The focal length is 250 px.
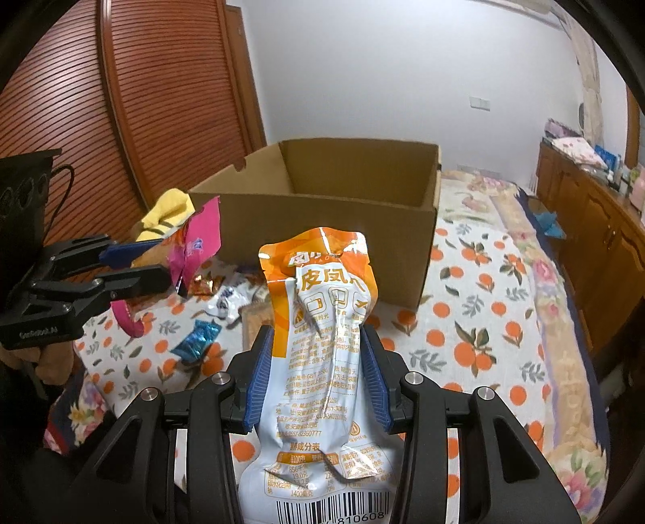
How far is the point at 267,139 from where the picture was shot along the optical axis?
2.211 metres

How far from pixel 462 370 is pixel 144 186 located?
1.049 meters

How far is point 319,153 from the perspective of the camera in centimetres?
42.4

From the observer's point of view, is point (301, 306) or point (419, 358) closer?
point (301, 306)

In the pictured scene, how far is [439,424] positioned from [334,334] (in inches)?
2.19

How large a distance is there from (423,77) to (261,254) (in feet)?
6.758

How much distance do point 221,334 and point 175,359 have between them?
0.066m

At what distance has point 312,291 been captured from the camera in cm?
11.4

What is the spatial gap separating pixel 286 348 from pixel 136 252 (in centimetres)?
13.8

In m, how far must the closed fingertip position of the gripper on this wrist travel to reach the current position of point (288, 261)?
0.043

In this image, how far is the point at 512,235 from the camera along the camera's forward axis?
2.397ft

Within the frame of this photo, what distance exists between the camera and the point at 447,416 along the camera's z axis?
0.061m

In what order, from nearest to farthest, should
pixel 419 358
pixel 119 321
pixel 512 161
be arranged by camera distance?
pixel 119 321 < pixel 419 358 < pixel 512 161

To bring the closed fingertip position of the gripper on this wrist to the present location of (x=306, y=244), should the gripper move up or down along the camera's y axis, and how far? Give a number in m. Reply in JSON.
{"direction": "up", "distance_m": 0.050}

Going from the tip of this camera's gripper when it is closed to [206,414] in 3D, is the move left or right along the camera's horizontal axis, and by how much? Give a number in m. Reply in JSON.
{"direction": "left", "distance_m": 0.033}

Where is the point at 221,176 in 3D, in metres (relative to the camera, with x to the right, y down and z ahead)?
(-0.144, -0.139, 0.343)

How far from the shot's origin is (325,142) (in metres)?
0.407

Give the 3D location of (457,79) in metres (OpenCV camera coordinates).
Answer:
(1.068, -1.418, 1.240)

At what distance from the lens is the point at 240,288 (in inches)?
11.45

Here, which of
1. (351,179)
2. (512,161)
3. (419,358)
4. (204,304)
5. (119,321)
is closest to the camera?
(119,321)

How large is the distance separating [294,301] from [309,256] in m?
0.026

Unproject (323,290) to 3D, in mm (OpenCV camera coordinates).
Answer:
(3, 10, 113)

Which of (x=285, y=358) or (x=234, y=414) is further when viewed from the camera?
(x=285, y=358)

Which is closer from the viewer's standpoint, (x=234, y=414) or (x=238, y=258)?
(x=234, y=414)

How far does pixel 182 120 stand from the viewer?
0.822m

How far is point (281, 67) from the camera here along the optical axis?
1639mm

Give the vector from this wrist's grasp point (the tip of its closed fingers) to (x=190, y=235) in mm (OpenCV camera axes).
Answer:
(-79, -56, 9)
